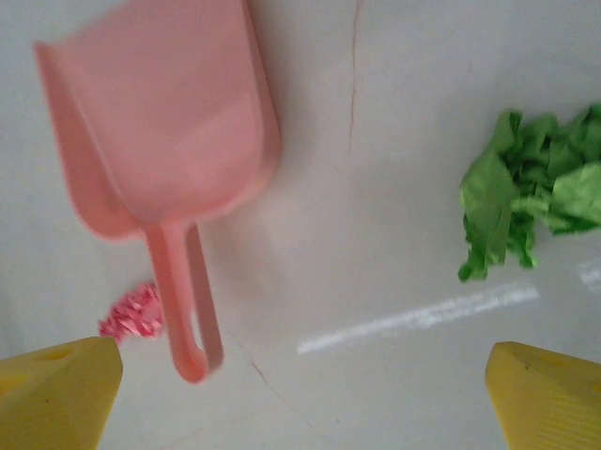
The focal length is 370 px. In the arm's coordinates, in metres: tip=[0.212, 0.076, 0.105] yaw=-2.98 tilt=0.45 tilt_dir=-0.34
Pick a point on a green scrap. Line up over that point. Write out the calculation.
Green scrap: at (535, 192)
Where the gripper would land: (380, 251)
Offset right in the picture ≈ 0.057 m
Offset up in the picture ≈ 0.036 m
Picture right, in the arm's axes = (cos(yaw), sin(yaw)) = (cos(-2.98), sin(-2.98)) = (-0.987, -0.161)
Picture up, in the arm's axes = (-sin(yaw), cos(yaw)) = (0.161, -0.987)
Move = offset right * picture right + offset up * picture up = 0.057 * (-0.987, -0.161) + 0.036 * (0.161, -0.987) = (-0.050, -0.045) m
Target = tip + move = (0.212, 0.076) + (-0.050, -0.045) = (0.162, 0.031) m
Length of the move = sqrt((-0.050)^2 + (-0.045)^2) = 0.067 m
Lined up before the move (within 0.02 m)? 0.067 >= 0.02, so no
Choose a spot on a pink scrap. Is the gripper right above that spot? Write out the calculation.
Pink scrap: at (131, 317)
Where the gripper would land: (380, 251)
Offset right in the picture ≈ -0.154 m
Offset up in the picture ≈ -0.061 m
Picture right, in the arm's axes = (cos(yaw), sin(yaw)) = (cos(-2.98), sin(-2.98)) = (-0.987, -0.161)
Picture up, in the arm's axes = (-sin(yaw), cos(yaw)) = (0.161, -0.987)
Move = offset right * picture right + offset up * picture up = -0.154 * (-0.987, -0.161) + (-0.061) * (0.161, -0.987) = (0.142, 0.085) m
Target = tip + move = (0.212, 0.076) + (0.142, 0.085) = (0.354, 0.161) m
Length of the move = sqrt(0.142^2 + 0.085^2) = 0.165 m
Lined up (within 0.02 m)? 0.165 >= 0.02, so no
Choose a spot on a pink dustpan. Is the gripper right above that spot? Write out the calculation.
Pink dustpan: at (160, 150)
Where the gripper would land: (380, 251)
Offset right in the picture ≈ -0.128 m
Offset up in the picture ≈ 0.045 m
Picture right, in the arm's axes = (cos(yaw), sin(yaw)) = (cos(-2.98), sin(-2.98)) = (-0.987, -0.161)
Picture up, in the arm's axes = (-sin(yaw), cos(yaw)) = (0.161, -0.987)
Move = offset right * picture right + offset up * picture up = -0.128 * (-0.987, -0.161) + 0.045 * (0.161, -0.987) = (0.134, -0.024) m
Target = tip + move = (0.212, 0.076) + (0.134, -0.024) = (0.346, 0.052) m
Length of the move = sqrt(0.134^2 + (-0.024)^2) = 0.136 m
Lined up (within 0.02 m)? 0.136 >= 0.02, so no
